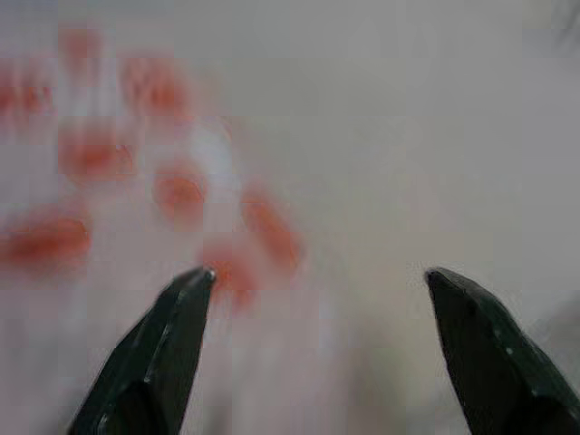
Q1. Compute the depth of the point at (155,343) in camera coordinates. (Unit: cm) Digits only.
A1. 7.3

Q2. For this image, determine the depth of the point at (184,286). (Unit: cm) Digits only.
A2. 9.1

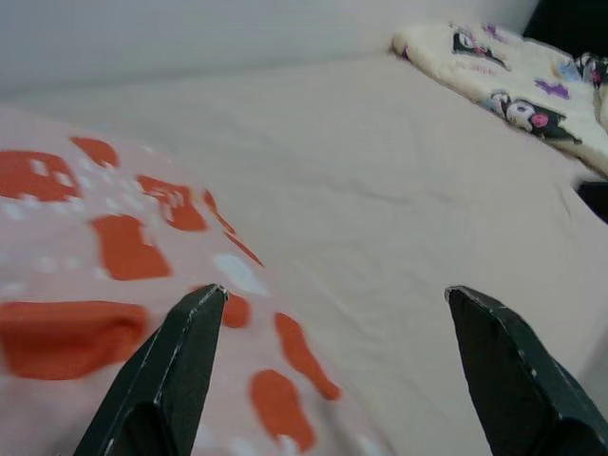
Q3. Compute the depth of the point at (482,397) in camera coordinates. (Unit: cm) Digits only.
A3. 9.3

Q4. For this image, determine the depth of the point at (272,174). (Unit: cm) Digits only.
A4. 63.8

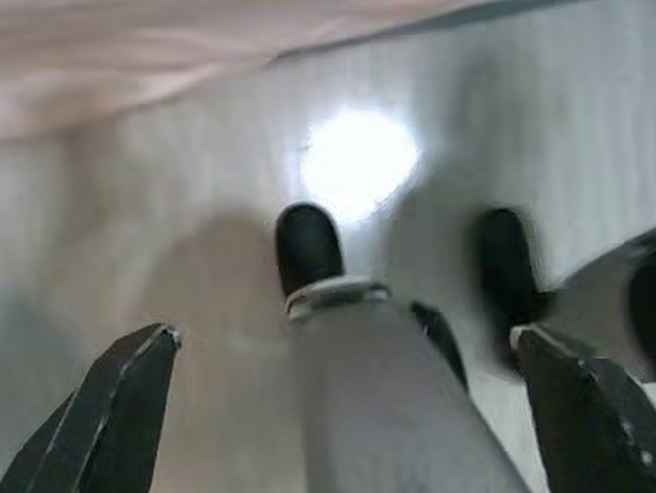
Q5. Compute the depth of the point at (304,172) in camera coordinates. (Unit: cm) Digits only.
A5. 62.1

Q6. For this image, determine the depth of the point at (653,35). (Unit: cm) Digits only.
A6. 61.9

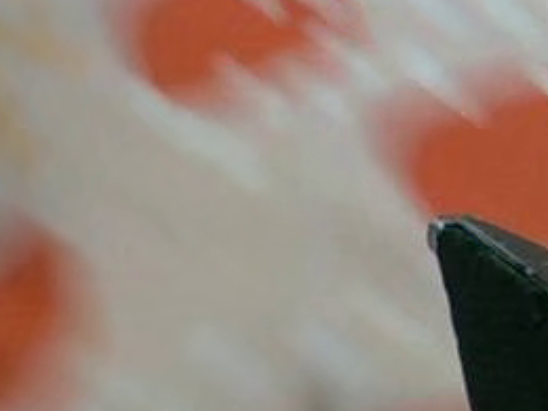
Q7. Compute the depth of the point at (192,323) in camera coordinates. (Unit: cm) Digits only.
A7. 20.1

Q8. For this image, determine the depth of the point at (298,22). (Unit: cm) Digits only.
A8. 25.0

